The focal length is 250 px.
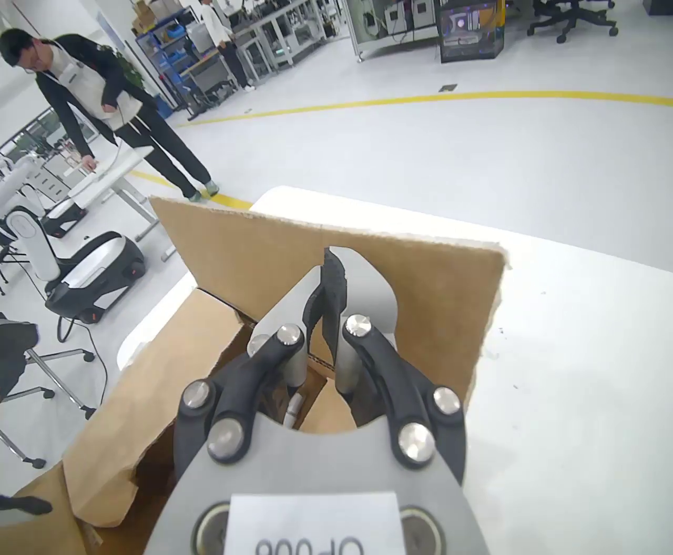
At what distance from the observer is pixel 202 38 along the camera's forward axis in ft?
13.23

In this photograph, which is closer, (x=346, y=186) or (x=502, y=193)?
(x=502, y=193)

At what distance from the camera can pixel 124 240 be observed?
1849mm

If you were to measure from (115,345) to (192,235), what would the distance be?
6.127ft

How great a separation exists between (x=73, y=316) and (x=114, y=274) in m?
0.41

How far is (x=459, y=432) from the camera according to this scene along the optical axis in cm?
6.1

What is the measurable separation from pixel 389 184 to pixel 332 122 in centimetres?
121.7

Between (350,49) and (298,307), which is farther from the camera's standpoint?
(350,49)

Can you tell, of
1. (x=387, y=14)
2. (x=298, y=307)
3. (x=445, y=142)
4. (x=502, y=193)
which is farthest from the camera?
(x=387, y=14)

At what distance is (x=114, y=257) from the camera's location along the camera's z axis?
174.4 centimetres

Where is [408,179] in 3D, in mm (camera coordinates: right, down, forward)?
(469, -502, 1457)

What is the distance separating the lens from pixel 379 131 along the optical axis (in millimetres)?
1894

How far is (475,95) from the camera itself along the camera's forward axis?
172.0cm

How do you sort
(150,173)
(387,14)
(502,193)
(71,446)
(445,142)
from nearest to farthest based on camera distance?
(71,446)
(502,193)
(445,142)
(387,14)
(150,173)

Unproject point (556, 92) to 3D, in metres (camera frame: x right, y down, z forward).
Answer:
(1.452, -1.095, 1.436)

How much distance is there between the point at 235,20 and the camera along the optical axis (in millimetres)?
3999

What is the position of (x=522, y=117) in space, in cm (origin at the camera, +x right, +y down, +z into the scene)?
(116.7, -88.0, 140.7)

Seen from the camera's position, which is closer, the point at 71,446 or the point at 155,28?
the point at 71,446

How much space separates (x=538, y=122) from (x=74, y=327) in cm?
351.1

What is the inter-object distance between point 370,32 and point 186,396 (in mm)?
3933

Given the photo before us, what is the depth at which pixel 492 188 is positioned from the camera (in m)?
1.19

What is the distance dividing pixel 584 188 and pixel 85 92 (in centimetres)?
270.4

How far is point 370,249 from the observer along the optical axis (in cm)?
12.6
